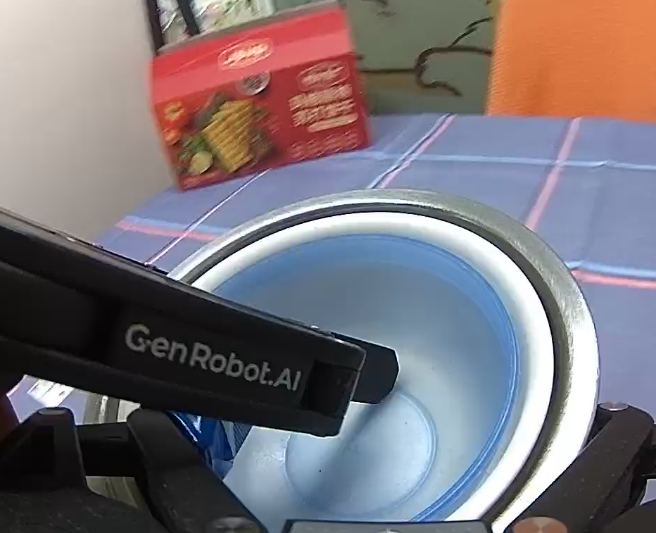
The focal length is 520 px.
depth from camera for the spot at pixel (286, 297)
1) 6 inches 2) 13 inches
1)
Identify whichever of the spot at pixel (443, 322) and the spot at pixel (589, 271) lies farther from the camera.
1) the spot at pixel (589, 271) 2) the spot at pixel (443, 322)
1)
Need the closer of the spot at pixel (265, 277) and the spot at pixel (604, 436) to the camera.
1) the spot at pixel (265, 277) 2) the spot at pixel (604, 436)
2)
I want the one farther from the camera, the spot at pixel (391, 508) or the spot at pixel (517, 178).
1) the spot at pixel (517, 178) 2) the spot at pixel (391, 508)
1)
Straight-line distance, the spot at pixel (589, 271) to the spot at pixel (443, 322)?
1) 2 inches 2) 3 inches 3) 5 inches 4) 8 inches
4)
